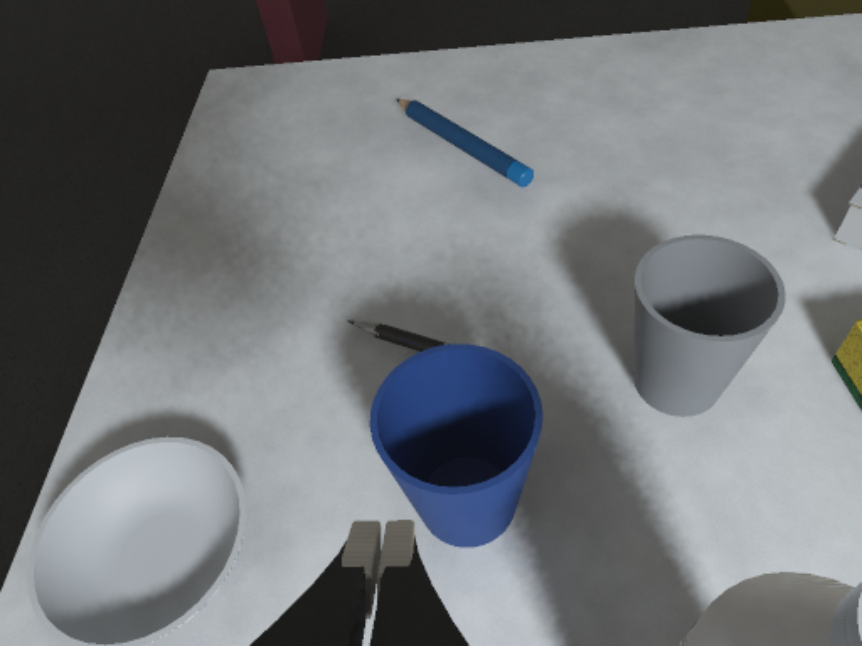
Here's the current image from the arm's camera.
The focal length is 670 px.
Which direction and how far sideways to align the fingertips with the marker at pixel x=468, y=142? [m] Right by 0.041 metres
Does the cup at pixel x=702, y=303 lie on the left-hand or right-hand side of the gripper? Right
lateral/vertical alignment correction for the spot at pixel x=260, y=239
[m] Left by 0.108 metres, up by 0.085 metres
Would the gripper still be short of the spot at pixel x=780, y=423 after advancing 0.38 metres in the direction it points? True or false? False
